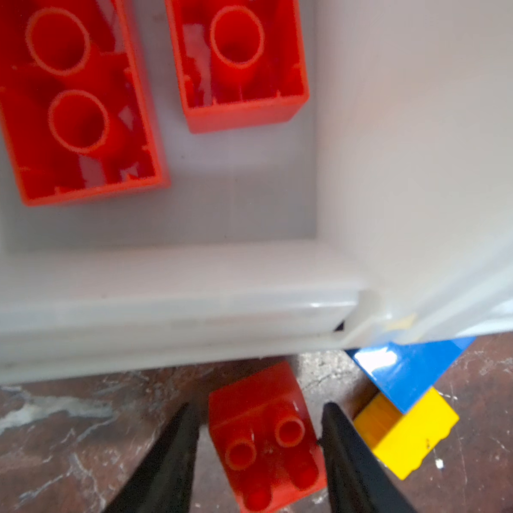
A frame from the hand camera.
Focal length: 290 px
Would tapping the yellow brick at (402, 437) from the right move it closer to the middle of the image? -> Yes
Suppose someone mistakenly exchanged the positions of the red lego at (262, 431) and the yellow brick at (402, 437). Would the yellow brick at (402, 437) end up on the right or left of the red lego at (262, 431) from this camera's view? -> Left
